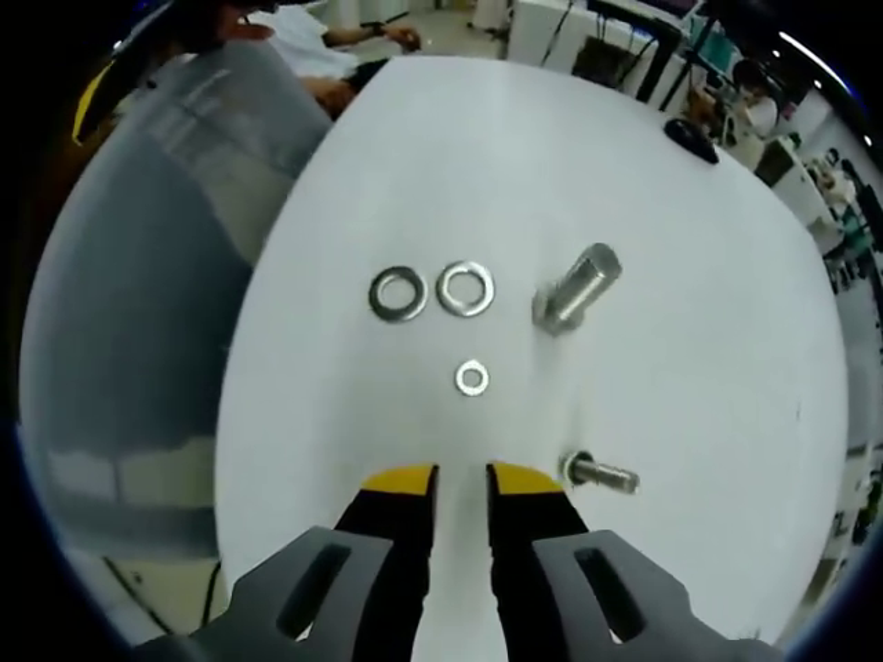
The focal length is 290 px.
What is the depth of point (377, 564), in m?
0.048
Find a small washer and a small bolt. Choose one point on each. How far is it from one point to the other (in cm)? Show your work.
Small washer: at (472, 375), depth ≈ 15.9 cm
Small bolt: at (602, 473), depth ≈ 10.7 cm
Gap across the image ≈ 6.8 cm
Depth gap = 15.9 - 10.7 = 5.2 cm
Straight-line distance = sqrt(gap across the image^2 + depth gap^2) = sqrt(6.8^2 + 5.2^2) = 8.6 cm
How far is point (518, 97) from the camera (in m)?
0.246
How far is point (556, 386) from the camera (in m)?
0.158
